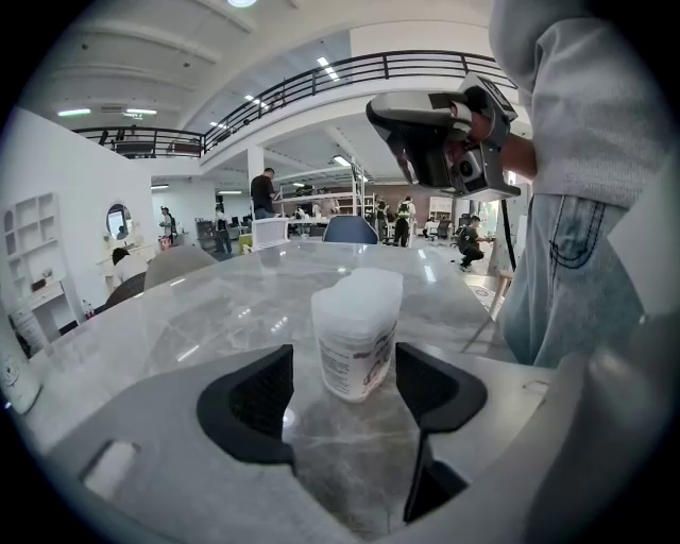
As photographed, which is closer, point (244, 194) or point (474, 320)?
point (474, 320)

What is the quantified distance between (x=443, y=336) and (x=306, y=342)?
15.9 cm

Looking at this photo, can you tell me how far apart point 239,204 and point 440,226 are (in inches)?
306.01

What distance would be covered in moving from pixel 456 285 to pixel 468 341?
0.544 feet

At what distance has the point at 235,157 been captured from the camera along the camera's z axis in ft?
9.780

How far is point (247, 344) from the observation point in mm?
155

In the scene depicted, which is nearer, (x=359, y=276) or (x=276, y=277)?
(x=359, y=276)

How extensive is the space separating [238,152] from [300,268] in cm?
403.4

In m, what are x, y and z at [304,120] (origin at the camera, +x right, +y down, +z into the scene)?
(-0.634, -2.430, 2.088)

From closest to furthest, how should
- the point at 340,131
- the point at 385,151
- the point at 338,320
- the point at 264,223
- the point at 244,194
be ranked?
the point at 338,320 < the point at 264,223 < the point at 340,131 < the point at 385,151 < the point at 244,194

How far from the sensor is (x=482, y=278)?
2046mm

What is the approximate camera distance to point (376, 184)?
5.662m

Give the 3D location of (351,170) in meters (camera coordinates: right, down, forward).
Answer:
(0.137, -1.508, 2.307)

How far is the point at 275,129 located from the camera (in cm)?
228.4

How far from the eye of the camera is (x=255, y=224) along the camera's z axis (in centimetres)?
160.1

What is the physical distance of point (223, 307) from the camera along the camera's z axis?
0.732 ft

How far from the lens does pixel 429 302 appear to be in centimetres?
23.2

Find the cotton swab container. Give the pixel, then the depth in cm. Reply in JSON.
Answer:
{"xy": [356, 332], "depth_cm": 8.0}

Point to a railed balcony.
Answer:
(320,81)
